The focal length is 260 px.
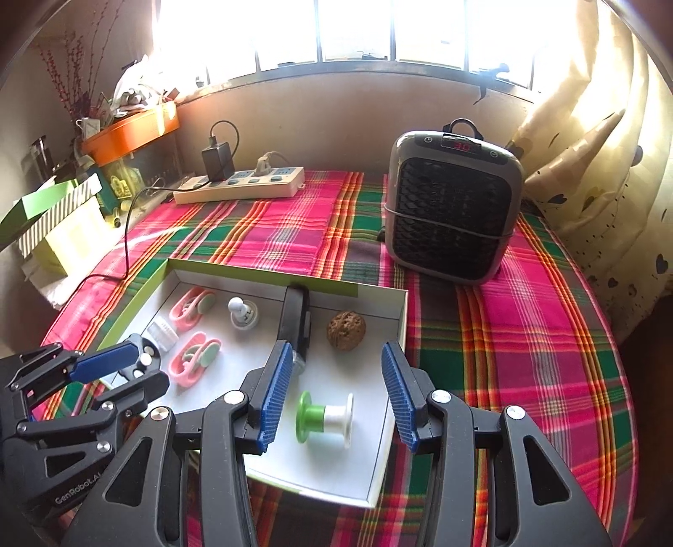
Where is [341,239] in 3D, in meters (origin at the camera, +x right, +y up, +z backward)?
(0.008, 0.049, -0.294)

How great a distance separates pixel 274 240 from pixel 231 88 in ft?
1.40

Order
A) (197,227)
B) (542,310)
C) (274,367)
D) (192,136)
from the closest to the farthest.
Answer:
(274,367), (542,310), (197,227), (192,136)

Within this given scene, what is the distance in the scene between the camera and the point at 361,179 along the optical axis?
42.2 centimetres

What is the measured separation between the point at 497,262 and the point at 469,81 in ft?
1.21

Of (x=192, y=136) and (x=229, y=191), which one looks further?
(x=192, y=136)

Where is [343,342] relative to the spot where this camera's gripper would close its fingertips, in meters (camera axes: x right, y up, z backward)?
(0.005, -0.005, -0.046)

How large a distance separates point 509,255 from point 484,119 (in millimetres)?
280

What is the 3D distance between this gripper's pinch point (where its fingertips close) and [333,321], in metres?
0.06

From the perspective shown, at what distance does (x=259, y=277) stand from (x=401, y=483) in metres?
0.19

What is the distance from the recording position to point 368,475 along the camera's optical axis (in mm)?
123

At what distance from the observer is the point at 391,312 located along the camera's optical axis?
0.661 feet

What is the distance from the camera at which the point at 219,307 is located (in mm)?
225

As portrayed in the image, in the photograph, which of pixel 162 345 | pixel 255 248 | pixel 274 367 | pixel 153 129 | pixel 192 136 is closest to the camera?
pixel 274 367

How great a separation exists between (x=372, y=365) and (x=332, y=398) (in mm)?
38

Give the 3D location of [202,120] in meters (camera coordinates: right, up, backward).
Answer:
(-0.315, 0.384, -0.469)

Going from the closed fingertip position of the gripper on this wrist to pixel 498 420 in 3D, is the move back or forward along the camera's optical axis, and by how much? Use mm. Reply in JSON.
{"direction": "back", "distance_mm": 64}

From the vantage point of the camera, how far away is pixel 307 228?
0.32 meters

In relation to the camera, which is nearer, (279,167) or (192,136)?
(279,167)

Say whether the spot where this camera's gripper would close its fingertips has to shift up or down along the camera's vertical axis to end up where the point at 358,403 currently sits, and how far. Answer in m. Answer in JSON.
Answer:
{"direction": "down", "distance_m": 0.045}

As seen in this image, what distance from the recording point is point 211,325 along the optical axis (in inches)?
8.27

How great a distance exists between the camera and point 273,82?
0.40 m

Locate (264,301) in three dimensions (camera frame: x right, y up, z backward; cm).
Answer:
(-6.3, -1.8, -22.7)

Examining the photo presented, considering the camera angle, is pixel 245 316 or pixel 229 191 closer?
pixel 245 316

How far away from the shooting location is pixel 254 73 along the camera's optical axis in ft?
1.28

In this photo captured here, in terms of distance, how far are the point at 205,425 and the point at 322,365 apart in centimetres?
12.5

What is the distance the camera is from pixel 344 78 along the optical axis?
0.37 metres
